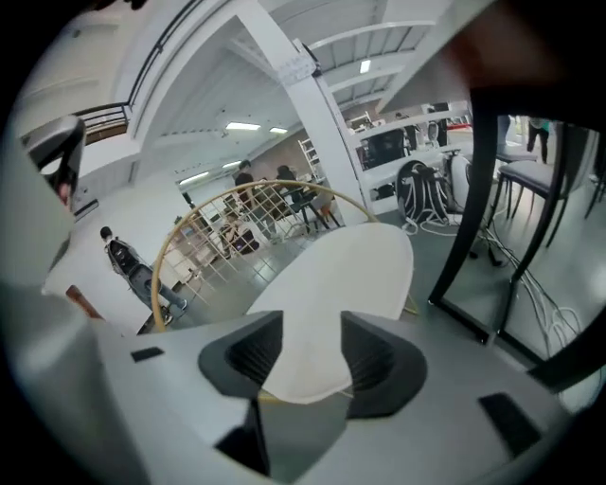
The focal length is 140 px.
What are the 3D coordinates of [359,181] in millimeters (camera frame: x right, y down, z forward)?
(418, -477, 1076)

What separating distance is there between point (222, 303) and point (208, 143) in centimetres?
404.1

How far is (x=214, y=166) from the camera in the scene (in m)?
4.373

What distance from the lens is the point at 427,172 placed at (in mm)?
660

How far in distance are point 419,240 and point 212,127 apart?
4.177 m

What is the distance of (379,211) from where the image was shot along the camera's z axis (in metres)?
1.440

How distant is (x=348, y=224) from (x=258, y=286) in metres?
1.070

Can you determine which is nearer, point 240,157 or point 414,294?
point 414,294

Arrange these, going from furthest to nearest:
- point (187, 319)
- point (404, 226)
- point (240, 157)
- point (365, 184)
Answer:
point (240, 157), point (187, 319), point (365, 184), point (404, 226)

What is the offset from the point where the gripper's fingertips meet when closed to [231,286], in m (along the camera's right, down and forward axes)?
(-0.916, 0.510, 1.454)

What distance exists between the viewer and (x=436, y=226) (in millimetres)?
770

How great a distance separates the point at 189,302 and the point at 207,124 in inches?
135.46

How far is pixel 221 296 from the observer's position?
4.812 ft

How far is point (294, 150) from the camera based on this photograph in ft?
17.744

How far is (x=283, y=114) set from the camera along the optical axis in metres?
3.643

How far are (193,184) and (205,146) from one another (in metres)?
2.089

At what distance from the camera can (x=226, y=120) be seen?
97.20 inches

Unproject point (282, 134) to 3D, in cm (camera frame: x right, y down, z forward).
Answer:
(-104.2, -437.9, 505.4)

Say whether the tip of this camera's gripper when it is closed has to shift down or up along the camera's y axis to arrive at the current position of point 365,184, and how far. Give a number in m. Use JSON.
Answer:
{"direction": "up", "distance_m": 0.518}

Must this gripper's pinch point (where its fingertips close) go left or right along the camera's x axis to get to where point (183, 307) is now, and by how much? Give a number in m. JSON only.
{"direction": "left", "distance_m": 1.708}

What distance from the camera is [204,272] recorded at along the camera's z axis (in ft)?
7.708

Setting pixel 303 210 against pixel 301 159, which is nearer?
pixel 303 210

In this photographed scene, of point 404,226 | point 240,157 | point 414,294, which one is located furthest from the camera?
point 240,157

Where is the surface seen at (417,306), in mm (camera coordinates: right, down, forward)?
(484, 295, 508)

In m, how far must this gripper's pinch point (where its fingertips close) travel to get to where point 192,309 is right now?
2.187

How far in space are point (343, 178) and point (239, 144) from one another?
510.9 cm

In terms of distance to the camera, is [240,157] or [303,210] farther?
[240,157]
